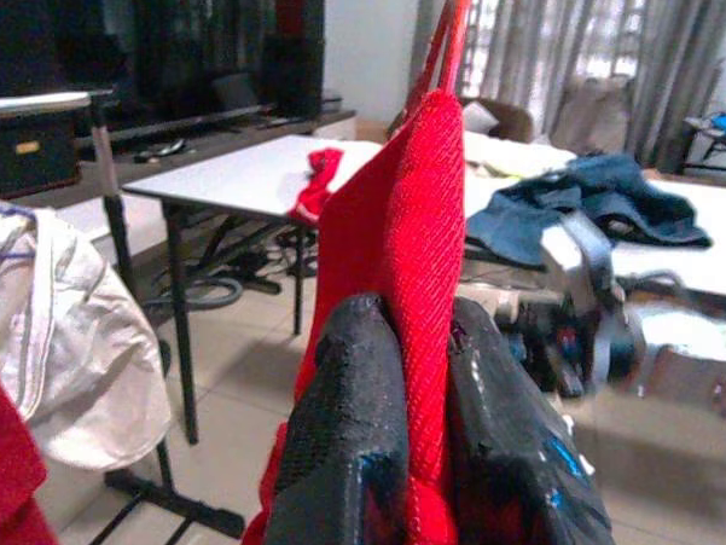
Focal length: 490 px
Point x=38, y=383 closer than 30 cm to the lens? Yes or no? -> no
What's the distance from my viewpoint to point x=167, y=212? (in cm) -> about 98.1 cm
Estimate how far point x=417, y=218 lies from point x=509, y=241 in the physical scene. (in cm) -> about 74.6 cm
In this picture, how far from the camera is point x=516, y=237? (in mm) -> about 796 mm
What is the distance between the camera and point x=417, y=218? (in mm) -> about 80 mm
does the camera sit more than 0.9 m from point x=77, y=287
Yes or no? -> no
